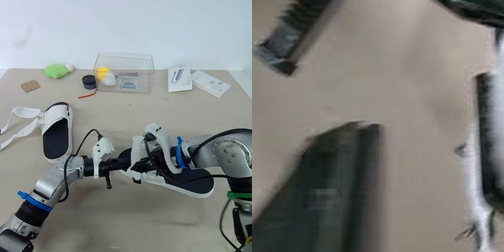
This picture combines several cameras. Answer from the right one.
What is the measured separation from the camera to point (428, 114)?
17.2cm

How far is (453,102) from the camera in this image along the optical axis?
0.167 m

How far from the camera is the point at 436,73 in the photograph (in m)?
0.172

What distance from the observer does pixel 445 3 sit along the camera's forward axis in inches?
5.03

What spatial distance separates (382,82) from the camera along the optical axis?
0.184 meters

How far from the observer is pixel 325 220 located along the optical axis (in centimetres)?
6.7

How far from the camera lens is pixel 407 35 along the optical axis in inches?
7.06

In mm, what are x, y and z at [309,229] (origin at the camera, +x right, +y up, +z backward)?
(-9, -13, -67)

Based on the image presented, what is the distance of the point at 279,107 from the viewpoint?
0.212 metres

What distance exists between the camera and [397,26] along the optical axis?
18.2 centimetres
